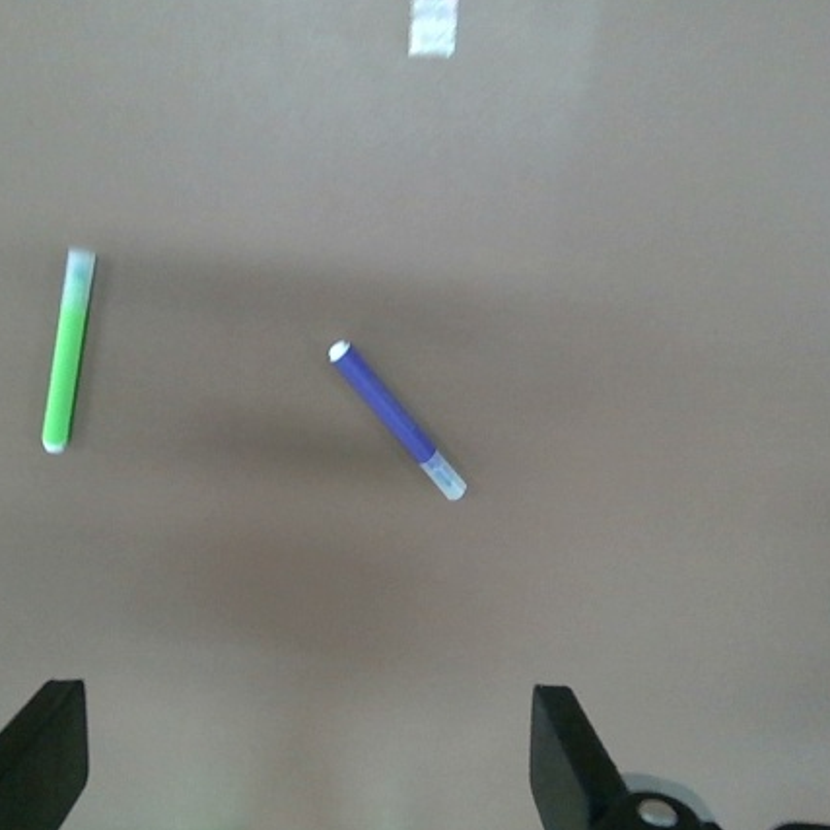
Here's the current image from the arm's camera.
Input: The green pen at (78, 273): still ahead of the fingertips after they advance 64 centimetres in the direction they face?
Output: No.
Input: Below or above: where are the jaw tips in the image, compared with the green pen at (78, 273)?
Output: Below.
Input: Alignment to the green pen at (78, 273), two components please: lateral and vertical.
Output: 16.2 centimetres left and 12.3 centimetres up.
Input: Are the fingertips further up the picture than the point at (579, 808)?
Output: Yes.
